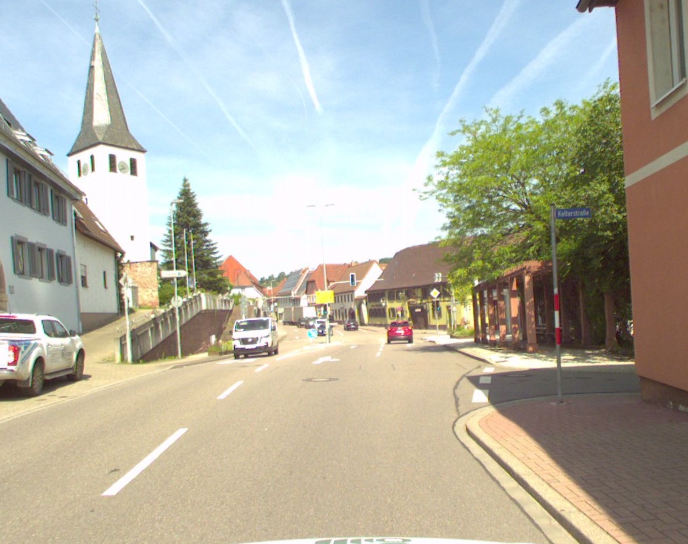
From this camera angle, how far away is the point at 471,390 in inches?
431

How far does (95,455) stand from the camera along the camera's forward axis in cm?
672

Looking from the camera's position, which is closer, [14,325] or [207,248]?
[14,325]

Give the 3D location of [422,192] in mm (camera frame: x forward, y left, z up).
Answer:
(24695, -3213, 3117)

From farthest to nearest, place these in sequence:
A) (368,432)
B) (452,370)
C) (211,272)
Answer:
(211,272) → (452,370) → (368,432)

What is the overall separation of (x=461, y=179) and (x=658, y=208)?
58.8ft

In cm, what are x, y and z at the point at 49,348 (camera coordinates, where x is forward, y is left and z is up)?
(1394, 674, -175)

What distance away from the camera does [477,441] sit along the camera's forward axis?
22.4 feet

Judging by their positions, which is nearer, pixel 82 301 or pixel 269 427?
pixel 269 427

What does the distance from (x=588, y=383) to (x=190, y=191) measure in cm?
6727

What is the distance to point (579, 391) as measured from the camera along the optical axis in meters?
10.2

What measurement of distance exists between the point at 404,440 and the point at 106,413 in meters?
5.62

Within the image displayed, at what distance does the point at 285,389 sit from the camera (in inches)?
469

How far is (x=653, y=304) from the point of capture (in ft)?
26.1

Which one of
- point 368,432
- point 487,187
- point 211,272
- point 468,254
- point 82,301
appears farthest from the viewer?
point 211,272

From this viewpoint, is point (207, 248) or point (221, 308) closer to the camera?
point (221, 308)

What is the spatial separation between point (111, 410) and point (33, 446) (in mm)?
2816

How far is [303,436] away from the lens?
7.25m

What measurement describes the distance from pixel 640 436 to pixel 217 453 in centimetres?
443

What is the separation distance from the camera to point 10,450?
24.3 feet

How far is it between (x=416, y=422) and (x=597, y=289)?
12666mm

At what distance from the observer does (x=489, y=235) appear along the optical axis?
25321mm

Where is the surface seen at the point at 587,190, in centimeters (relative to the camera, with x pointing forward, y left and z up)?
(1521, -611, 198)
